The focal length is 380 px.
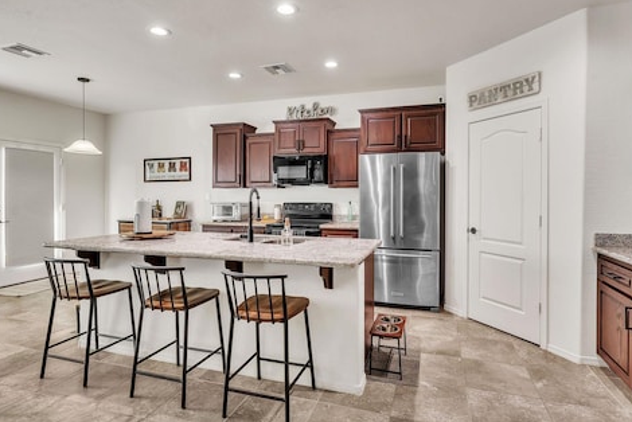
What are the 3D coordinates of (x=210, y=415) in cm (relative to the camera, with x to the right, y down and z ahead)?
(-63, 122, 232)

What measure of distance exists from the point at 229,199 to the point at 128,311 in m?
3.06

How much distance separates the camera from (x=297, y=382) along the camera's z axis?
265cm

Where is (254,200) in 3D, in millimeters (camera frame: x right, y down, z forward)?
(-931, -168, 5810)

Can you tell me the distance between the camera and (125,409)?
2415 millimetres

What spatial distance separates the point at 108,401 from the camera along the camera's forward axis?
2.51m

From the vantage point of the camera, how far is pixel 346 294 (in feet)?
8.20

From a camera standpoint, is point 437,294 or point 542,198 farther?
point 437,294

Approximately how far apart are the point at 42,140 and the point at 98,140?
1003 millimetres

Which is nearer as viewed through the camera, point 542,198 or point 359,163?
point 542,198

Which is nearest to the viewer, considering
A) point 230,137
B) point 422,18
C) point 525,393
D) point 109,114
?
point 525,393

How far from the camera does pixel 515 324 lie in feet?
11.2

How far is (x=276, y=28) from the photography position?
10.6 ft

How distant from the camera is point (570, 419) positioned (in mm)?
2201

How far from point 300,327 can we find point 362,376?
1.74 ft

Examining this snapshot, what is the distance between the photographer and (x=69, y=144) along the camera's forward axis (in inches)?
239

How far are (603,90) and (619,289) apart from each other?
148 centimetres

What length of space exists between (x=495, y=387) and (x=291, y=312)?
1.55 m

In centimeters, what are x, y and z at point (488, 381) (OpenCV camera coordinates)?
(124, 121, 268)

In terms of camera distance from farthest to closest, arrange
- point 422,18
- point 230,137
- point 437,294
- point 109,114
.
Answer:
1. point 109,114
2. point 230,137
3. point 437,294
4. point 422,18

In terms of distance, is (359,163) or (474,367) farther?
(359,163)

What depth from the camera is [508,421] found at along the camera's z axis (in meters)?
2.21

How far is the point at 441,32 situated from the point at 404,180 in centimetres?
159
